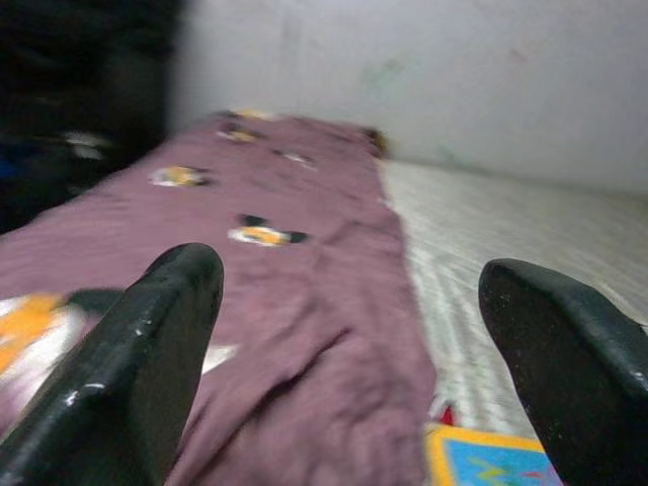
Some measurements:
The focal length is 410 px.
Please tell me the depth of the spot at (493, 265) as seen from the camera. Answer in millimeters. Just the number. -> 98
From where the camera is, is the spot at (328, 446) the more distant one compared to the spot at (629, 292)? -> No
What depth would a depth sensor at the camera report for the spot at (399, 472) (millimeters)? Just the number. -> 322
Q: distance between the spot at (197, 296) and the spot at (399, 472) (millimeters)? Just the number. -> 304
